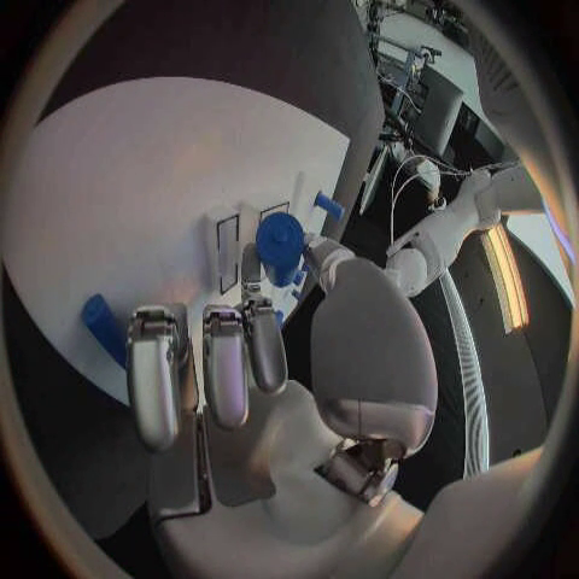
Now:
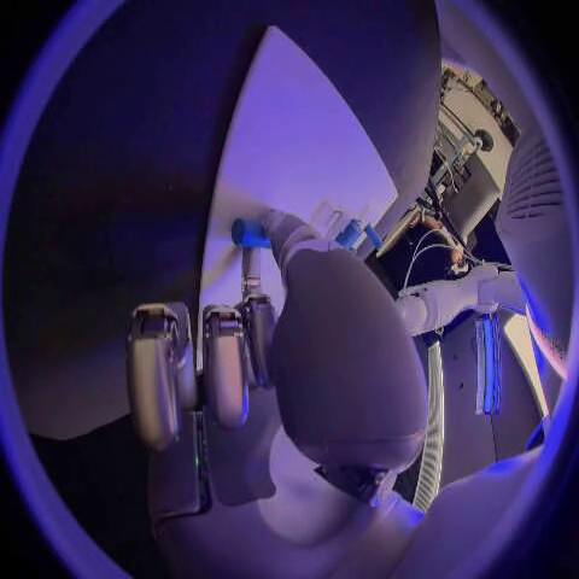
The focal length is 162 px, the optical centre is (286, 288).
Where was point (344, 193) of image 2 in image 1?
[236, 184]
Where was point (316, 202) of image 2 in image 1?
[186, 230]
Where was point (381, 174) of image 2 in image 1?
[299, 121]
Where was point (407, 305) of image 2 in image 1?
[400, 264]
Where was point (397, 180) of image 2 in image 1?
[337, 121]
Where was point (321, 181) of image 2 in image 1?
[167, 204]
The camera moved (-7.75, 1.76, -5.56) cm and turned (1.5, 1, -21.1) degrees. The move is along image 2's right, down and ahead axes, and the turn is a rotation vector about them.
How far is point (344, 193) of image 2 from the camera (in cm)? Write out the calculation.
Match in image 1: (236, 184)
Lens distortion: too large to triangulate
Depth by eye ≈ 15.9 cm
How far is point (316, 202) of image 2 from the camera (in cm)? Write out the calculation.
Match in image 1: (186, 230)
Lens distortion: too large to triangulate
Depth by eye ≈ 14.2 cm
